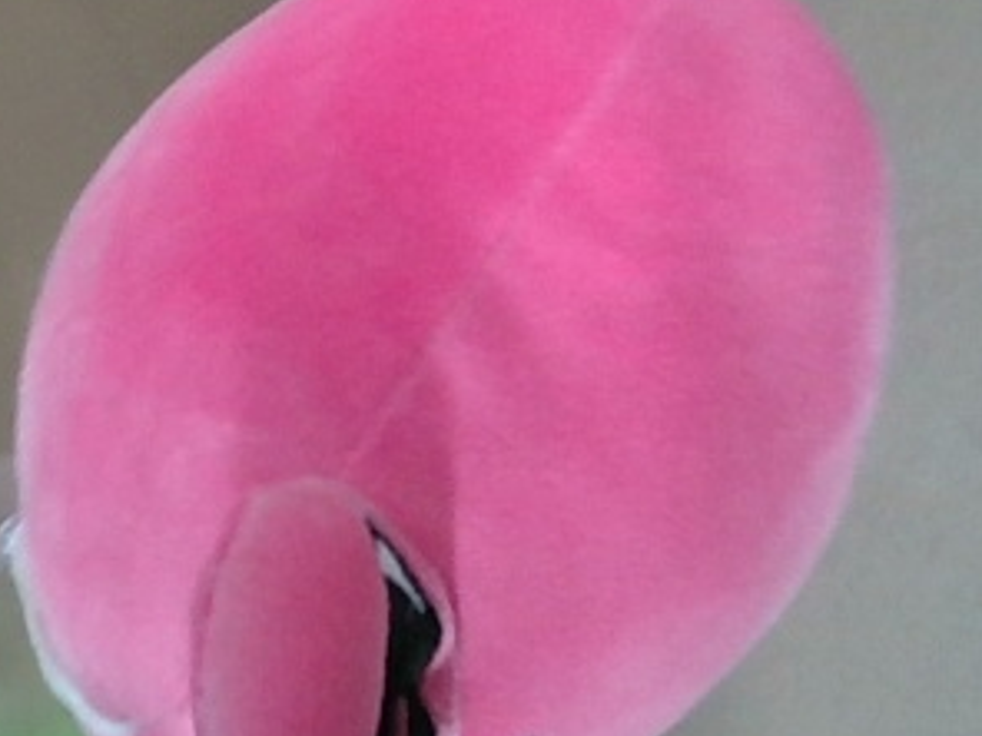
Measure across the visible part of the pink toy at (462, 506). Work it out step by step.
Physical size ~ 12.1 cm
Edge pixels: (107, 159), (679, 718)
Size in the image = sqrt((679 - 107)**2 + (718 - 159)**2) = 800 px
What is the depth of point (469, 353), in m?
0.17
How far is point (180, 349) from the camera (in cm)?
16.8
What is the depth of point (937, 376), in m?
0.56
